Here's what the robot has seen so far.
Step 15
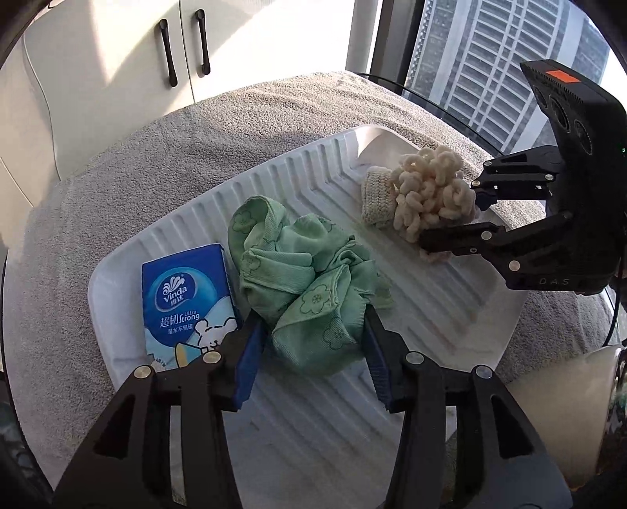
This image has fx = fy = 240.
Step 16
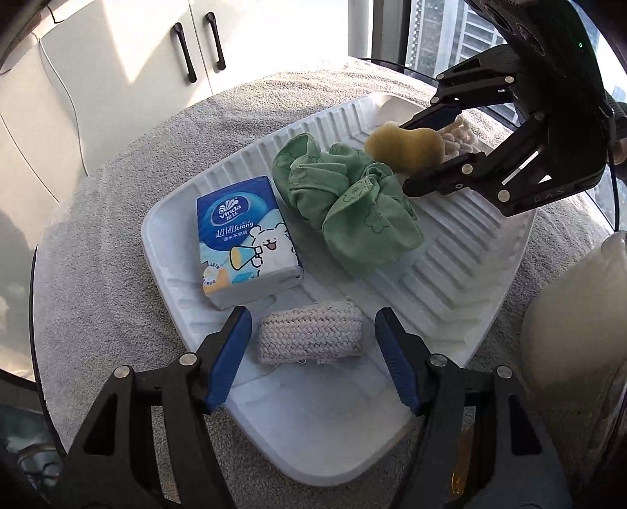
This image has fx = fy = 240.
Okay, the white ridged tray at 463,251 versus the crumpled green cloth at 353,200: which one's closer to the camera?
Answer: Pretty sure it's the crumpled green cloth.
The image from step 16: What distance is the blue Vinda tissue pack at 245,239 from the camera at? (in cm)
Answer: Close to 12.6 centimeters.
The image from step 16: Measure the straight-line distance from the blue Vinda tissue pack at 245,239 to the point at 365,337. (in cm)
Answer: Close to 8.4 centimeters.
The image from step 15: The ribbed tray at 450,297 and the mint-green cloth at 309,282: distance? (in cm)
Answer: approx 10.7 centimeters
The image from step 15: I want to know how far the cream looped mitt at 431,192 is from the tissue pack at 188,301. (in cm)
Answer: It comes to 15.8 centimeters.
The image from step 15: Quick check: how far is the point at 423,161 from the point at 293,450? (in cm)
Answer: Straight line: 19.1 centimeters.
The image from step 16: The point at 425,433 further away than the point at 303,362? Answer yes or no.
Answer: no
